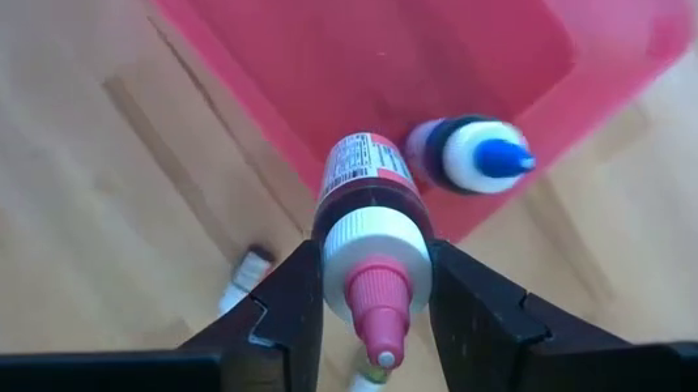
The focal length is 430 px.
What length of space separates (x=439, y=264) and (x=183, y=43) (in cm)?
20.9

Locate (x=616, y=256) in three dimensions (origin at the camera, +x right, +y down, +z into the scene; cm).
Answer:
(17.2, 3.9, 27.7)

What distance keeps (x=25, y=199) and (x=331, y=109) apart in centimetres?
18.3

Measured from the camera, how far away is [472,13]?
0.821ft

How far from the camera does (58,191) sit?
9.48 inches

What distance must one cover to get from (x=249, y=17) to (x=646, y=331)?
32.1cm

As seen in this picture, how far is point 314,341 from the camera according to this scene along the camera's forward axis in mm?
85

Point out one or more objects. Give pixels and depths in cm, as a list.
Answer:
- white collar (377,256): 9.3 cm
- blue-capped bottle (476,157): 15.7 cm

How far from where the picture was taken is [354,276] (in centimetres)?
9.2

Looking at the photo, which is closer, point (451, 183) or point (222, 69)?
point (451, 183)

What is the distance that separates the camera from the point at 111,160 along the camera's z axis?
241 millimetres

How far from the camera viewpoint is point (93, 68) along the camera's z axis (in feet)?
0.771

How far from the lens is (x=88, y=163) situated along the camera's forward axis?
241mm

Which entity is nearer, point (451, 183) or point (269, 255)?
point (451, 183)

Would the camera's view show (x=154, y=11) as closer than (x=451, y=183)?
No

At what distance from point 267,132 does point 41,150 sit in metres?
0.128

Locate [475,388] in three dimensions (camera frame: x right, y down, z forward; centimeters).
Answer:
(2.3, 3.5, 7.9)

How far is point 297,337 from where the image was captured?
0.067 m
